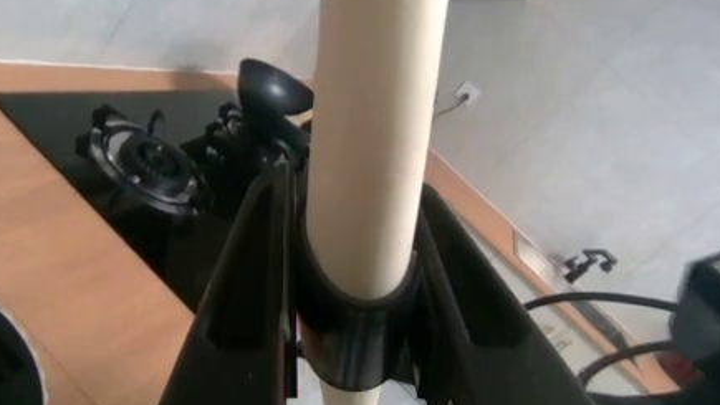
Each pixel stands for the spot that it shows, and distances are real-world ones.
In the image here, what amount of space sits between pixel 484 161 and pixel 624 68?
47.2cm

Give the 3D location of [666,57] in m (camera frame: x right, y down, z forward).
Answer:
(0.855, -0.409, 1.613)

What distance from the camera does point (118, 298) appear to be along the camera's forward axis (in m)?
0.536

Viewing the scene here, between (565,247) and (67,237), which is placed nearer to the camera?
(67,237)

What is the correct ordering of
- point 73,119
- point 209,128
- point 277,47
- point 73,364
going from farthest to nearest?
point 277,47, point 209,128, point 73,119, point 73,364

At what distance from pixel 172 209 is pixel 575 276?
136.3 cm

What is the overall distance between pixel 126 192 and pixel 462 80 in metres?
1.361

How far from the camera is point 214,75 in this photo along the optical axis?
1128 millimetres

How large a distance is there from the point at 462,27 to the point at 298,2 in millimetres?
718

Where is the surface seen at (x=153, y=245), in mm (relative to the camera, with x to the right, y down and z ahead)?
(-246, 51, 623)

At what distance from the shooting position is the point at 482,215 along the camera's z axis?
66.56 inches

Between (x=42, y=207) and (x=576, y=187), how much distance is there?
156.2 centimetres

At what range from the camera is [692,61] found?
1.594 m

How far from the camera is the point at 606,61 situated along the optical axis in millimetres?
1661

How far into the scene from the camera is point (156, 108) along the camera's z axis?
0.853 meters

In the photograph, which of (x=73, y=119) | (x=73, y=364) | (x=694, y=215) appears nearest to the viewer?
(x=73, y=364)

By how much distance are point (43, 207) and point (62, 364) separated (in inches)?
7.28

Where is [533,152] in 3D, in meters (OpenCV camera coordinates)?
(0.541, -0.156, 1.767)

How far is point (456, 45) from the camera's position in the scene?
178.2 cm

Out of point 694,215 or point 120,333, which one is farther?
point 694,215

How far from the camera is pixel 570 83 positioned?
170.2 cm

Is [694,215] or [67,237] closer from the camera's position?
[67,237]

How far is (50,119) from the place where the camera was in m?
0.649
